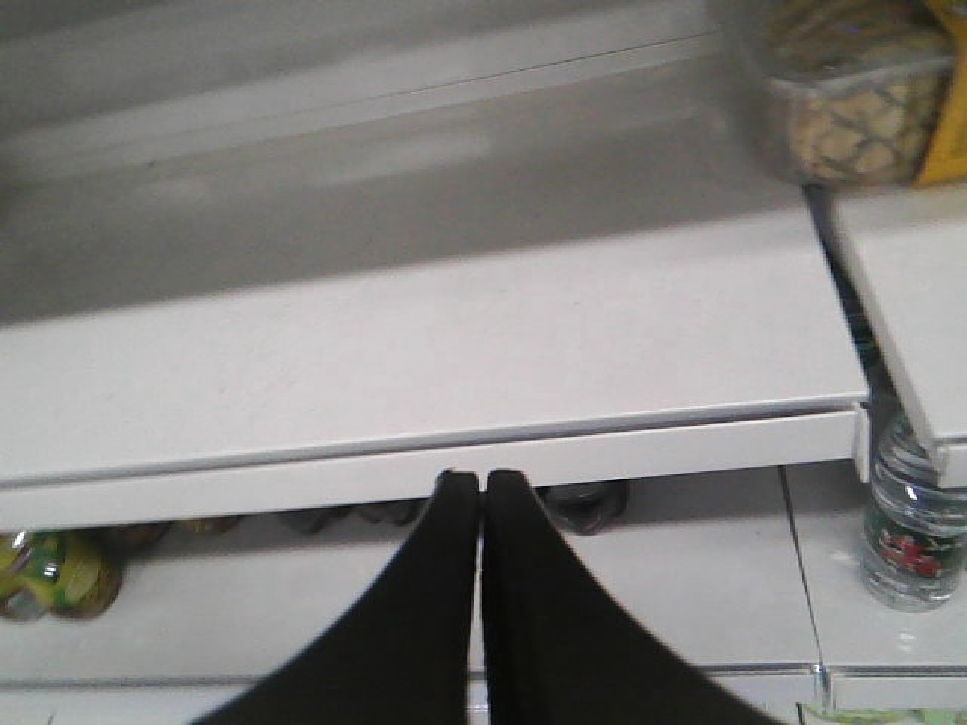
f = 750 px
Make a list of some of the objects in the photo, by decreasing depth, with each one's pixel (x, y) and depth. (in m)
1. clear plastic bottle: [304, 521], 0.718 m
2. yellow green bottle: [65, 573], 0.690 m
3. clear plastic bottle: [586, 508], 0.617 m
4. clear plastic bottle: [914, 549], 0.484 m
5. yellow package: [946, 154], 0.387 m
6. clear plastic food container: [852, 91], 0.365 m

